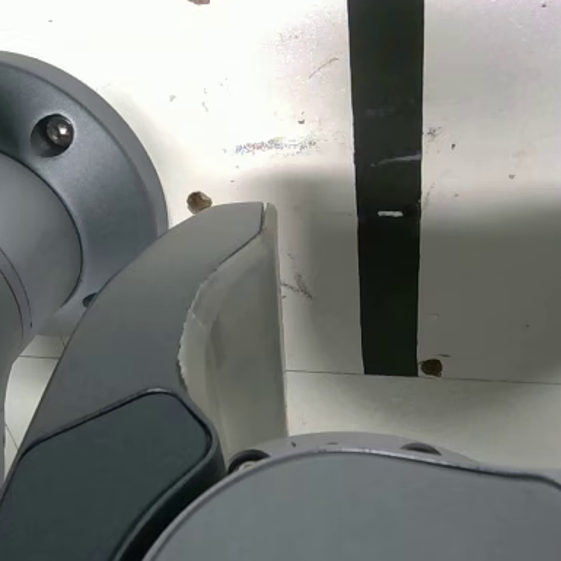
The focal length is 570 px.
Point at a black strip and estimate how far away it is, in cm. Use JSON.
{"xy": [386, 143], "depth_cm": 17.0}
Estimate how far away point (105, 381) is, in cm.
7.6
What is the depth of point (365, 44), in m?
0.156
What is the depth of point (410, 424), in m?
0.228
